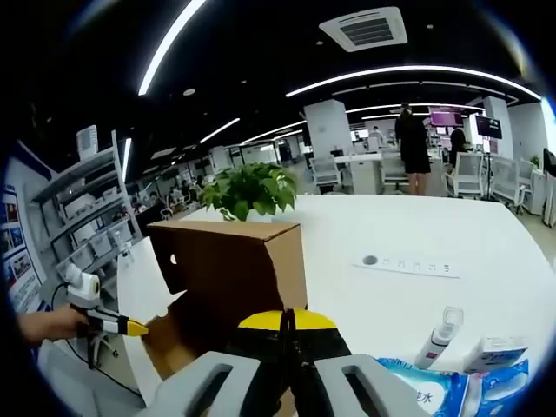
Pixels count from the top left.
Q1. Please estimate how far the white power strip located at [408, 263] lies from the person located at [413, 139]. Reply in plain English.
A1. Roughly 2.39 meters.

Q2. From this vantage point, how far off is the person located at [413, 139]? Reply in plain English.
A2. That's 1.87 meters.

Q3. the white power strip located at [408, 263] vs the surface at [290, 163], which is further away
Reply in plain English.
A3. That would be the surface at [290, 163].

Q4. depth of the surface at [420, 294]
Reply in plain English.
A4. The camera is 0.28 meters from the surface at [420, 294].

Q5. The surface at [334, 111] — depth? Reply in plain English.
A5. About 4.54 meters from the camera.

